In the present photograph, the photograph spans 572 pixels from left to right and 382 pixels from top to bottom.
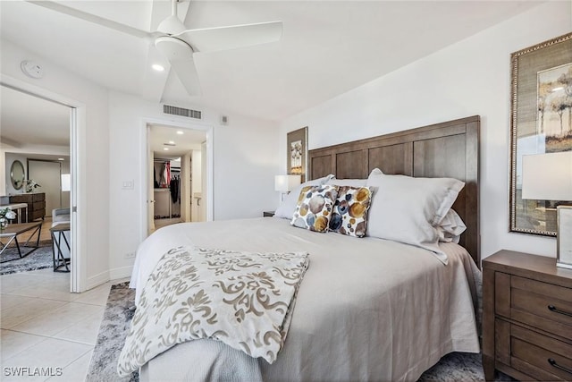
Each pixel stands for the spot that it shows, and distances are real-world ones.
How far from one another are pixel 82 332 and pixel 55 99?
2.24 meters

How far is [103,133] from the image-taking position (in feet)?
9.81

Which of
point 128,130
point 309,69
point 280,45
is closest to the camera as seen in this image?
point 280,45

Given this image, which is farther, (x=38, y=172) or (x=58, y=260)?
(x=38, y=172)

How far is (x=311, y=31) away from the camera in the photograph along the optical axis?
1.90 m

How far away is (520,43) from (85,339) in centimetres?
392

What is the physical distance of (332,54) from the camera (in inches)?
87.0

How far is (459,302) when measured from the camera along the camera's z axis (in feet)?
4.94

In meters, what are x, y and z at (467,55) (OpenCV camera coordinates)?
(1.51, -1.13, 1.99)

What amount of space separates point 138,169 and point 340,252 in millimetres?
3028

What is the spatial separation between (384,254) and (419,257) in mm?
218

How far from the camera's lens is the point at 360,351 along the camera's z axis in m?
0.95

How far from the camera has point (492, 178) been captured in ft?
6.07

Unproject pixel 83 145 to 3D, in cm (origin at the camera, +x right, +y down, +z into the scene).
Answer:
(-229, -52, 272)

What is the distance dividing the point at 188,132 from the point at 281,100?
236 cm

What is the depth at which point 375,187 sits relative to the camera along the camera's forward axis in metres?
2.04

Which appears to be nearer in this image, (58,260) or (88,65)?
(88,65)

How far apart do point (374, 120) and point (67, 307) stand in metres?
3.71

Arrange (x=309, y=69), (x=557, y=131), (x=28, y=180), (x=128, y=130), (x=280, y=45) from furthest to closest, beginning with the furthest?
(x=28, y=180), (x=128, y=130), (x=309, y=69), (x=280, y=45), (x=557, y=131)

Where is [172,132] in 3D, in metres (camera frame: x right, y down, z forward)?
(-2.33, -1.20, 4.94)

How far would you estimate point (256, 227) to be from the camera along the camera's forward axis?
87.5 inches

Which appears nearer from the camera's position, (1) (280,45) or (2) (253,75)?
(1) (280,45)

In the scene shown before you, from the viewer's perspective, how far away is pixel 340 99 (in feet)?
10.4
